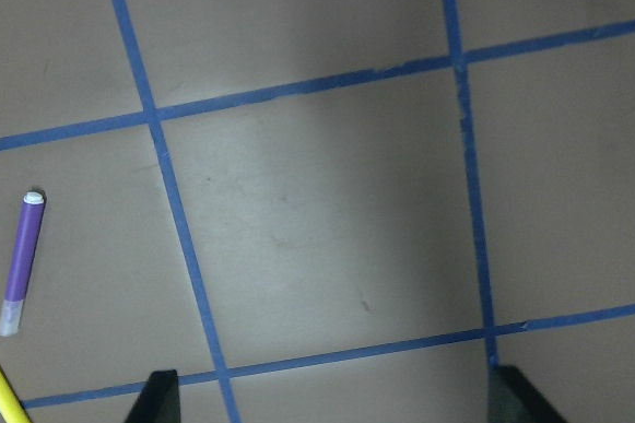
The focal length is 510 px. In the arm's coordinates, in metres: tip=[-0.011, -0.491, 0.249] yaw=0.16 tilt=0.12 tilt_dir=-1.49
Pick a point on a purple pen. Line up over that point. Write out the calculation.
Purple pen: at (32, 208)
Where the gripper would land: (311, 191)
Offset right in the picture: about -0.224 m
Offset up in the picture: about -0.005 m
Picture right, in the arm's axes = (cos(yaw), sin(yaw)) = (cos(0.16), sin(0.16)) = (0.987, 0.159)
Picture up, in the arm's axes = (-sin(yaw), cos(yaw)) = (-0.159, 0.987)
Move = offset right * picture right + offset up * picture up = -0.224 * (0.987, 0.159) + (-0.005) * (-0.159, 0.987) = (-0.220, -0.041) m
New position = tip + move = (-0.011, -0.491) + (-0.220, -0.041) = (-0.231, -0.532) m
Distance to move = sqrt((-0.220)^2 + (-0.041)^2) = 0.224 m
Lined up to begin with (within 0.02 m)? 0.224 >= 0.02, so no
